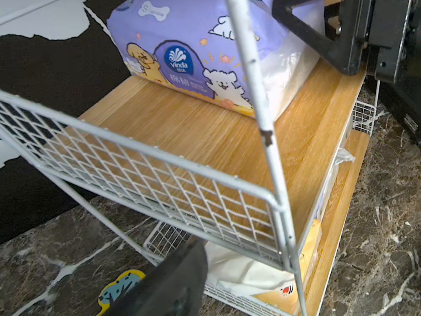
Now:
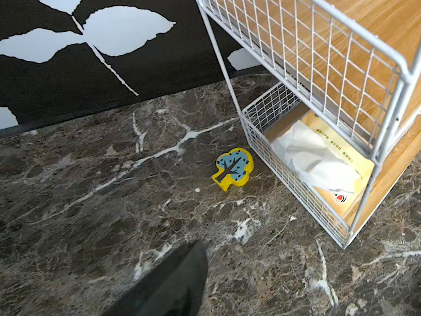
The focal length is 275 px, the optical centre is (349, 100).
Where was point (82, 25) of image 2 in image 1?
out of view
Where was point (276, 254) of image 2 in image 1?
out of view
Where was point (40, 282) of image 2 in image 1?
out of view
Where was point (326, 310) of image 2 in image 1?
out of view
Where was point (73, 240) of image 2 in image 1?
out of view
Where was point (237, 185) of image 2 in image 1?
out of view
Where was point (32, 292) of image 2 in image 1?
out of view
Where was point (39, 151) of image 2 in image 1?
out of view
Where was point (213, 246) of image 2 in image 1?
out of view
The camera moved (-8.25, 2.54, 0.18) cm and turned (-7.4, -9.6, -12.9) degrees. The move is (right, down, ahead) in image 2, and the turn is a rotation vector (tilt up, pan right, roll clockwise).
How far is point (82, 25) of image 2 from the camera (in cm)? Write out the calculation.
In image 1: out of view, so can't triangulate
Depth by eye ≈ 35.9 cm
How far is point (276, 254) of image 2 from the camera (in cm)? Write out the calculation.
In image 1: out of view, so can't triangulate
Depth by eye ≈ 34.2 cm
